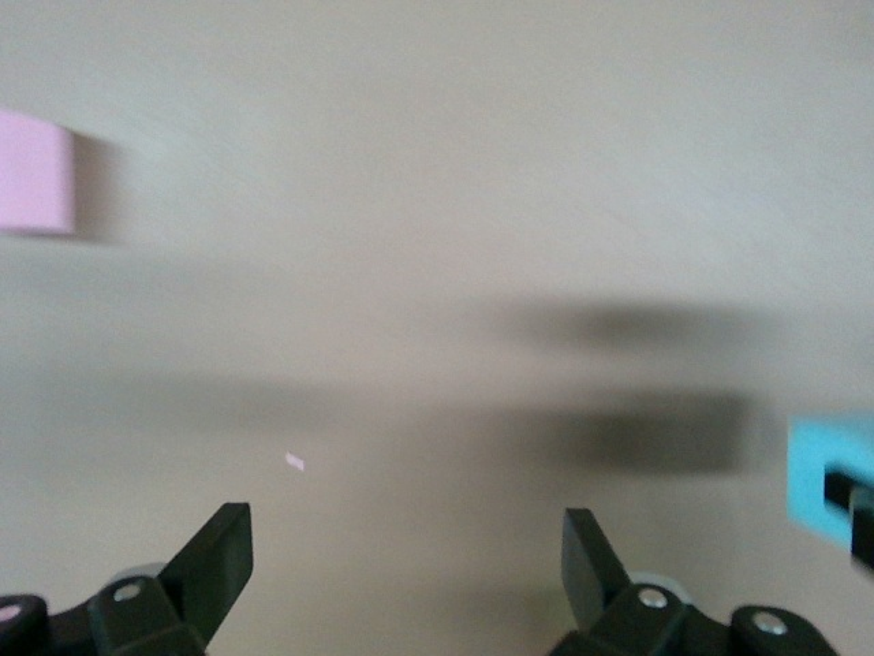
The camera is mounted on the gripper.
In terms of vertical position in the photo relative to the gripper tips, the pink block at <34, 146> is further up.
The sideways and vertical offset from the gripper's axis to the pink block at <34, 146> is 21 centimetres to the left and 15 centimetres up.
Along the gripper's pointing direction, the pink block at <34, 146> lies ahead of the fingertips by 14 centimetres.
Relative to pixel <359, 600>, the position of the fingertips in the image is higher.
